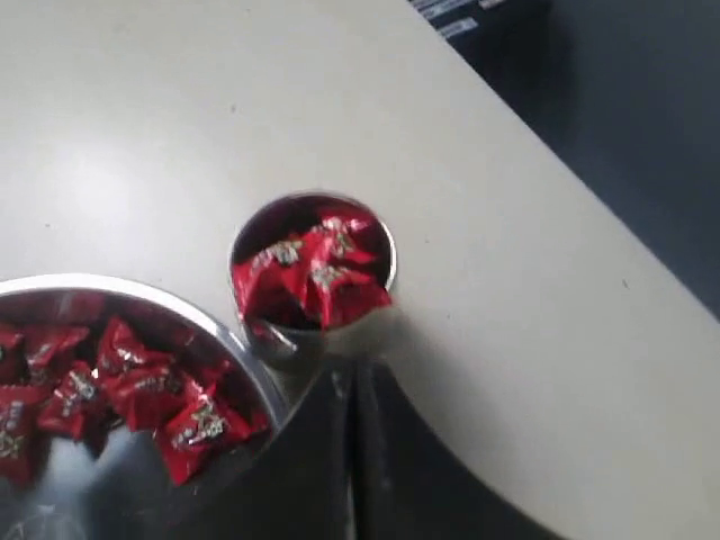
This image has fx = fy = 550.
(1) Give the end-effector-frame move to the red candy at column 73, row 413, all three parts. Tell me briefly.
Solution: Roughly 12.3 cm left, 8.3 cm down and 10.4 cm forward.
